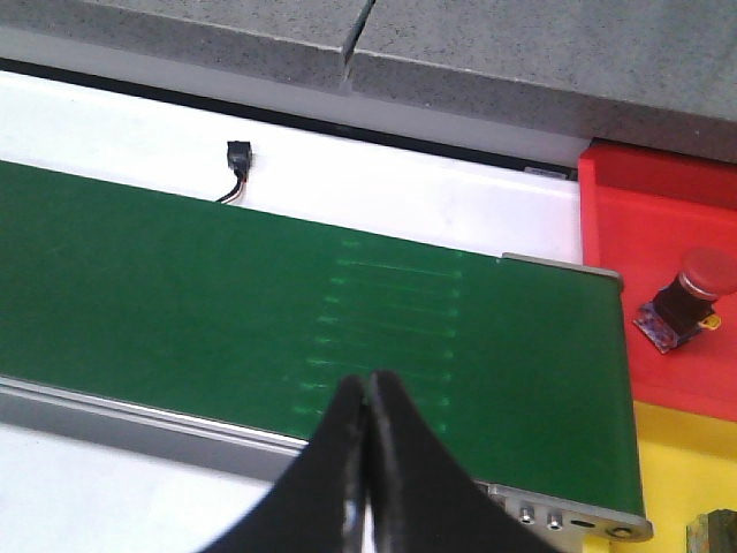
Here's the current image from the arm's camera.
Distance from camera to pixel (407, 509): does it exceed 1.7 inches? Yes
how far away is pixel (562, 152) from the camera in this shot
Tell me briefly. From the lens, pixel (562, 152) is about 51.3 centimetres away.
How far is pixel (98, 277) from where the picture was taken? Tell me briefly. The camera sees pixel (98, 277) at a depth of 34.0 centimetres.
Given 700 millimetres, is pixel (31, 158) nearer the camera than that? Yes
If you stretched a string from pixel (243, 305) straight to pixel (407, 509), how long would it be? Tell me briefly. As the crow flies, pixel (243, 305) to pixel (407, 509) is 27.6 centimetres.
